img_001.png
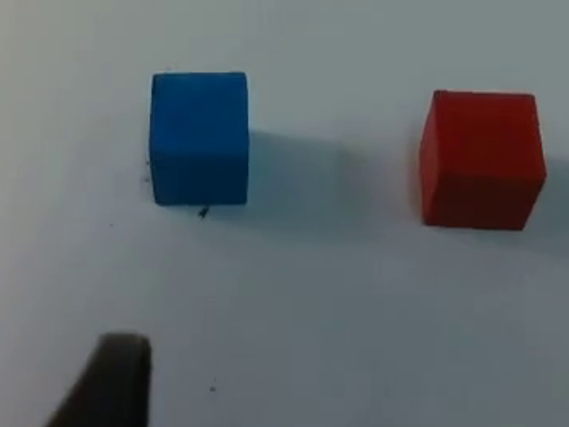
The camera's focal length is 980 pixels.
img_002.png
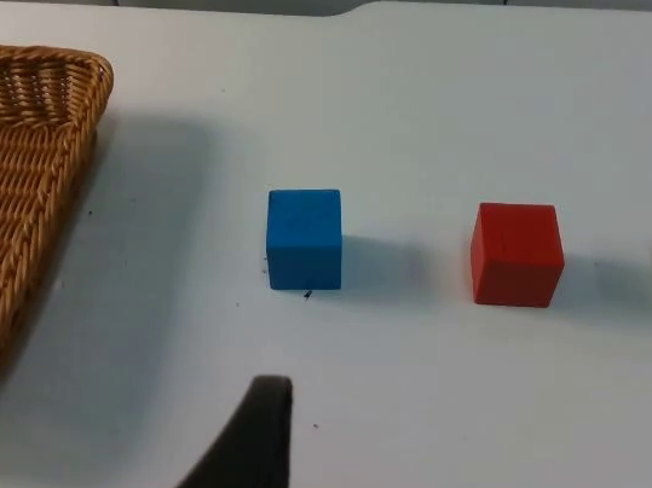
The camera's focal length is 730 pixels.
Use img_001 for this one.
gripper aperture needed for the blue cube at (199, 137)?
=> around 48 mm
